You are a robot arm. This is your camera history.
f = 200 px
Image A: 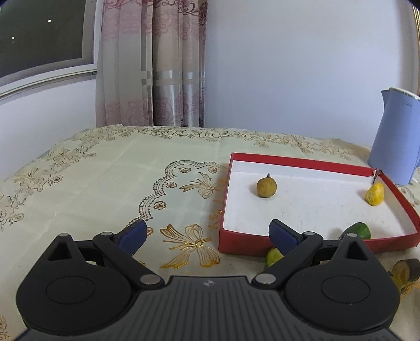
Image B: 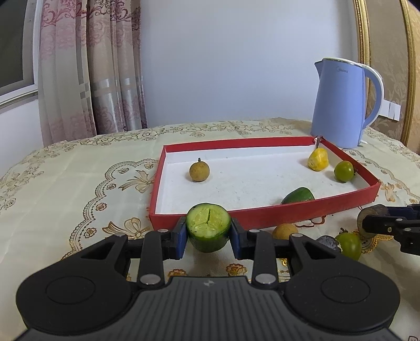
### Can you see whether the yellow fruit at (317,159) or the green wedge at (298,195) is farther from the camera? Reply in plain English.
I think the yellow fruit.

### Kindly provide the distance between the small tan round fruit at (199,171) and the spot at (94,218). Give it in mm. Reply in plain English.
Close to 161 mm.

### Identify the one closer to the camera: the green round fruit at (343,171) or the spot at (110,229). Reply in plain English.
The spot at (110,229) is closest.

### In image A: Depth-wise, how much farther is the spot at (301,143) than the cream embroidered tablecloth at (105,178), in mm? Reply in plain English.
176 mm, approximately.

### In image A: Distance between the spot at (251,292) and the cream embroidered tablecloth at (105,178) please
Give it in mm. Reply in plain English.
My estimate is 332 mm.

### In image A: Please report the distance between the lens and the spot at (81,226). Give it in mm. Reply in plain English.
Maybe 212 mm.

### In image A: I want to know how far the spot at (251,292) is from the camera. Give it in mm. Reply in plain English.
55 mm or so.

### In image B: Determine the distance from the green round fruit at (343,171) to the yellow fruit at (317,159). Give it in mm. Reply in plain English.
Approximately 52 mm.

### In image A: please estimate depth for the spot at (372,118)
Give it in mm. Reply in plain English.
799 mm or so.

